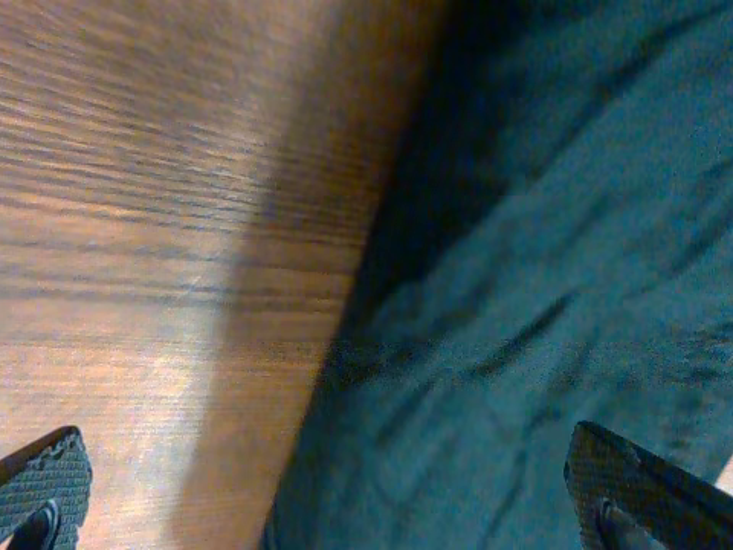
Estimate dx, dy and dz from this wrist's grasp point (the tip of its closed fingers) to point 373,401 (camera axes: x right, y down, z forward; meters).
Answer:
(0.010, 0.008, 0.070)

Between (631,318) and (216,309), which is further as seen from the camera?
(631,318)

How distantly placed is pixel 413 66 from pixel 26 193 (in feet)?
0.32

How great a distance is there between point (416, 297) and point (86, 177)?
98 millimetres

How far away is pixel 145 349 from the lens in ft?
0.40

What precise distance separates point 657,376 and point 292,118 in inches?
9.07

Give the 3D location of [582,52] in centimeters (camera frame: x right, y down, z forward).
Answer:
(6.5, -6.7, 15.5)

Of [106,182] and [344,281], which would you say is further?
[344,281]

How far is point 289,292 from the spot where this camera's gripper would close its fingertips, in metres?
0.05

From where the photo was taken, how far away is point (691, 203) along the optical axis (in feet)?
0.70

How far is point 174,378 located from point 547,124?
133mm

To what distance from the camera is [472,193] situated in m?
0.15

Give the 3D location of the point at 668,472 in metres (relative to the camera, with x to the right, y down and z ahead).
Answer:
(0.043, 0.029, 0.074)

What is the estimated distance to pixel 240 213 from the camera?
0.12 meters

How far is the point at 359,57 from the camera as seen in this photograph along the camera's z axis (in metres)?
0.12

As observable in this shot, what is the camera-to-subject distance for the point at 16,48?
8.8 cm

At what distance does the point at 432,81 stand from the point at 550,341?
11.5 centimetres

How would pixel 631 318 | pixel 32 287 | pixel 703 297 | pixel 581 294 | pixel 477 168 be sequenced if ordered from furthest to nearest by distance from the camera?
1. pixel 703 297
2. pixel 631 318
3. pixel 581 294
4. pixel 477 168
5. pixel 32 287

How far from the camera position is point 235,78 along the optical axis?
11.0cm

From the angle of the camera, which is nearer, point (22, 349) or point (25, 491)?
point (25, 491)

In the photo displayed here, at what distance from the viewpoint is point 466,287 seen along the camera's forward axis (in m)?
0.17

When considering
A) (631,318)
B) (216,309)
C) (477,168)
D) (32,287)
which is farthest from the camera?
(631,318)

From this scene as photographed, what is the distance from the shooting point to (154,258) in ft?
0.38

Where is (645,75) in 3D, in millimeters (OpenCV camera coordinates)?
(93, -67, 172)

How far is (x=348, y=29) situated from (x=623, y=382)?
20.6 centimetres

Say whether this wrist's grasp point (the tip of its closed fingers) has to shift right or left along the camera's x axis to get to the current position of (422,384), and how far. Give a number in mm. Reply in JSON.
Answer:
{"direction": "right", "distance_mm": 27}

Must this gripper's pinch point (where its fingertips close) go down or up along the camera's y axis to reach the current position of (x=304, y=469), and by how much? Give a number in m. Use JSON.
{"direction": "down", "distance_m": 0.030}
